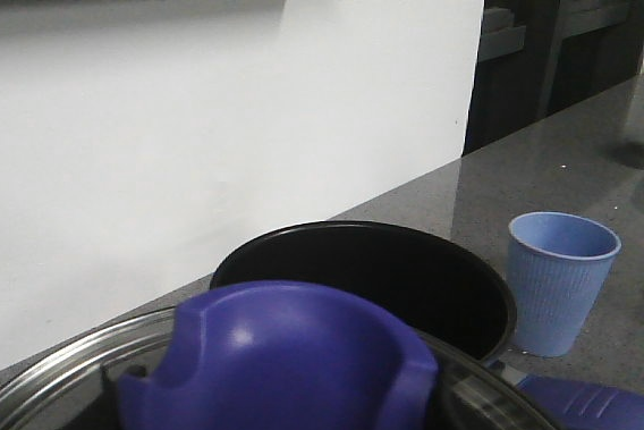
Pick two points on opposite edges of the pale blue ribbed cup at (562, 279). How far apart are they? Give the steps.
Real span ≈ 12.2 cm
Edges: (558, 356), (566, 213)
Apparent span = √((566 − 558)² + (356 − 213)²) = 143 px
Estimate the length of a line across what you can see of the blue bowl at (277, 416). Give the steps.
Real span ≈ 5.1 cm
Edges: (120, 393), (423, 416)
Apparent span = √((423 − 120)² + (416 − 393)²) = 304 px
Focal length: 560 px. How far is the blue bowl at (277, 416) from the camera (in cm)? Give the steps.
Depth = focal length × real span / apparent span = 560 × 5.1 / 304 = 9.4 cm
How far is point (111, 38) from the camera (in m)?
0.431
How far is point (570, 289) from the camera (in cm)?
42.8
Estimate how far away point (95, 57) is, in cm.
42.8
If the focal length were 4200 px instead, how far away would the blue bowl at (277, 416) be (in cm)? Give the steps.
Depth = focal length × real span / apparent span = 4200 × 5.1 / 304 = 70.5 cm
